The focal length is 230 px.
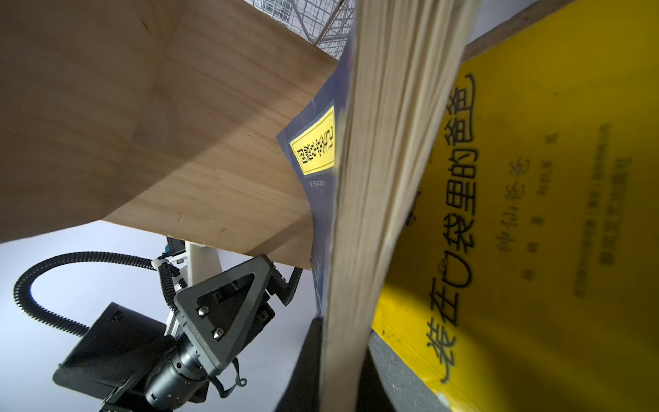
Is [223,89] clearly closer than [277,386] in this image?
Yes

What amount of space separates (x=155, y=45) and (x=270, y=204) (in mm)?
138

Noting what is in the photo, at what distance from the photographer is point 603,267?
60 millimetres

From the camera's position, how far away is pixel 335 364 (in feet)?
0.208

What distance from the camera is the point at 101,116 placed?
135 mm

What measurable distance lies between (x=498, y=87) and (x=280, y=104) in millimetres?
175

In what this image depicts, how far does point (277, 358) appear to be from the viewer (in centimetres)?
70.5

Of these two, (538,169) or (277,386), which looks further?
(277,386)

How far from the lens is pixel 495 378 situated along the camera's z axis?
0.251 ft

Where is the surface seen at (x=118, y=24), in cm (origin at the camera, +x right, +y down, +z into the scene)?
(-11.7, -8.8, 12.5)

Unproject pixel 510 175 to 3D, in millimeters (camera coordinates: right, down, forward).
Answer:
(67, -8, 87)

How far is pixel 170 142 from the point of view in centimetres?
18.6

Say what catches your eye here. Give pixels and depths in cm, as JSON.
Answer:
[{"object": "yellow book", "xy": [535, 214], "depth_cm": 7.7}]

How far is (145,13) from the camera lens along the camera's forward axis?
0.143 metres

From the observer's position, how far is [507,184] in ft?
0.287

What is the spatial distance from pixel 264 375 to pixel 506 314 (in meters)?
0.820
